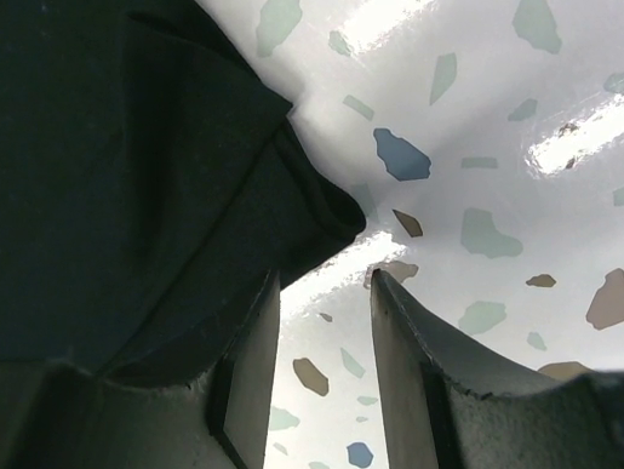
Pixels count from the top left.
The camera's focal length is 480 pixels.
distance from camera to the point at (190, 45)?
14.7 cm
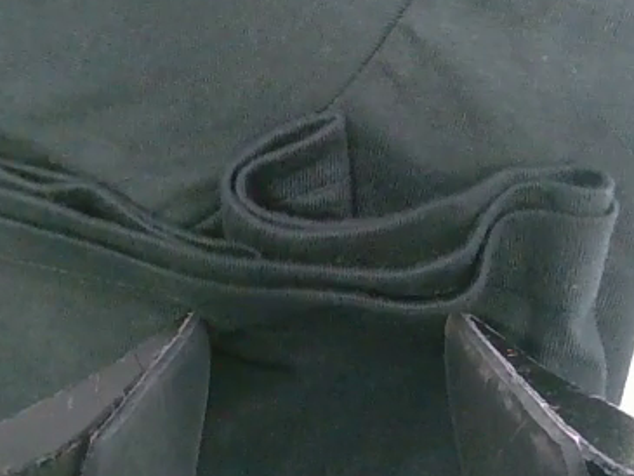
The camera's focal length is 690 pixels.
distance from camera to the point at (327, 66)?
12.8 cm
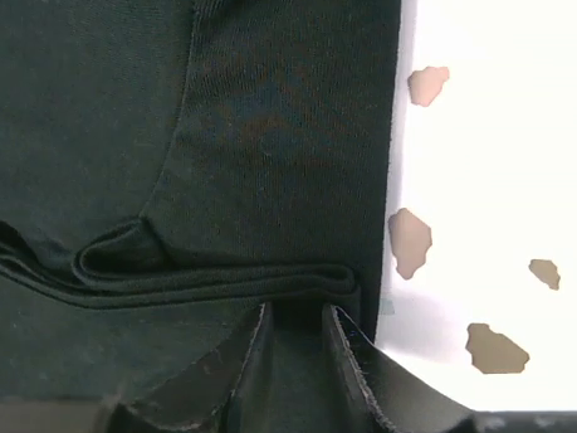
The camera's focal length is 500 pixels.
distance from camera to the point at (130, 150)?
14.6 cm
